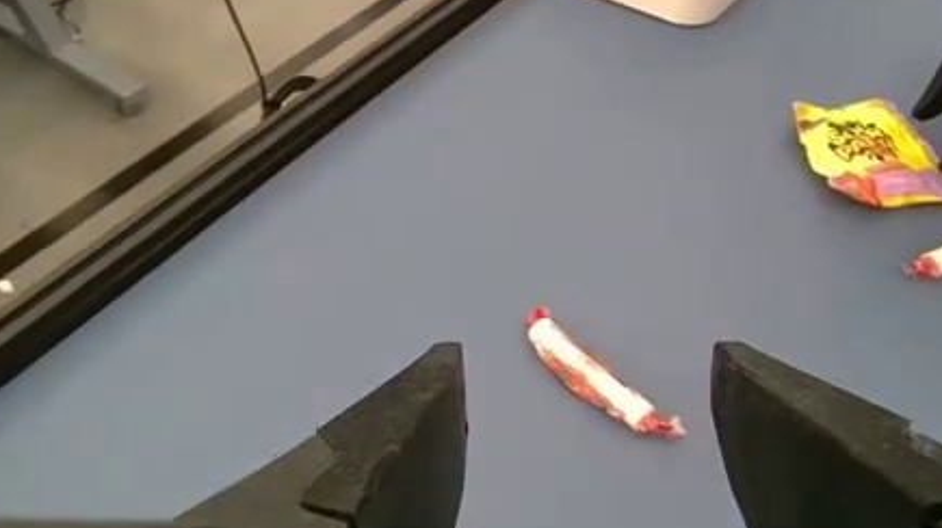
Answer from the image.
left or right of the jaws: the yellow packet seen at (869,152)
right
